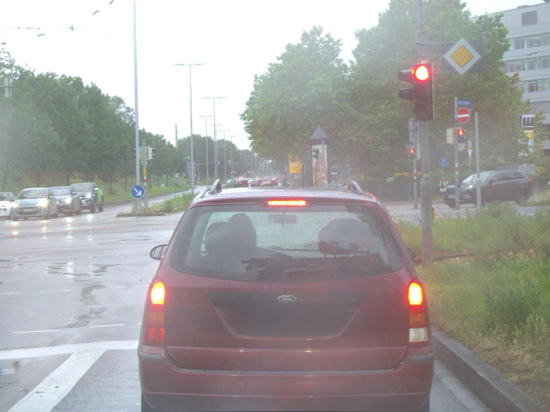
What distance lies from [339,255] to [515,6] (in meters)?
2.08

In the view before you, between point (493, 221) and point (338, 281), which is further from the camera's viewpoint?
point (493, 221)

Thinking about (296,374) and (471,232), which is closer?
(296,374)

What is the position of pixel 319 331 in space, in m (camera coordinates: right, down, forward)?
(0.23, 0.64, 6.07)

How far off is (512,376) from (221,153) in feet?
11.4

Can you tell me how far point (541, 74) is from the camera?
717cm

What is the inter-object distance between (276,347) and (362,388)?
489mm

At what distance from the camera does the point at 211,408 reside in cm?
607

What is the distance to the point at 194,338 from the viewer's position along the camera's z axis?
6.13 m

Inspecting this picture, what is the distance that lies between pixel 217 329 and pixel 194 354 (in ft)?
0.62

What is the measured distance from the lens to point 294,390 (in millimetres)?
6030

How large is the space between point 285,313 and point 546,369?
3.07 m

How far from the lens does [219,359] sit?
6116mm

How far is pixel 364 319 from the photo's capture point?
6.06m

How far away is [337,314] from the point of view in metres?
6.08

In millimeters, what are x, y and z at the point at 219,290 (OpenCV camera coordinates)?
(-289, 436, 6113)

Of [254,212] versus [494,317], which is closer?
[254,212]

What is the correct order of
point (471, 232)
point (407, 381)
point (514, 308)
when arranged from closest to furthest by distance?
1. point (407, 381)
2. point (514, 308)
3. point (471, 232)

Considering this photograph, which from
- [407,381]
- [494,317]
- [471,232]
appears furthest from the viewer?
[471,232]

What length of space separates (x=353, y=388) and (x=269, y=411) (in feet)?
1.47

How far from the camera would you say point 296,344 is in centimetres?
609

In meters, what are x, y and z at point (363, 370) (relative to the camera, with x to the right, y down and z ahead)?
(0.46, 0.85, 6.11)

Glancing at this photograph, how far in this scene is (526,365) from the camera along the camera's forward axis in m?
8.87
